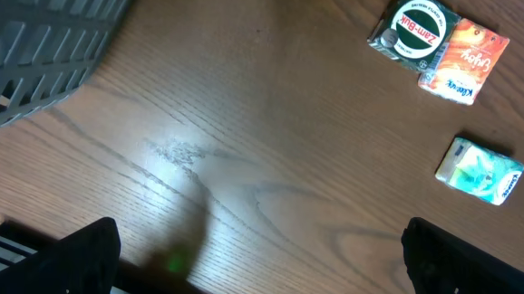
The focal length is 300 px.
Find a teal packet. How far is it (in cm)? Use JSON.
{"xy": [477, 171], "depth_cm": 31.8}
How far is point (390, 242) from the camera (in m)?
0.37
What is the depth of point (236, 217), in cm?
35.4
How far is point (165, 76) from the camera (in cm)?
31.3
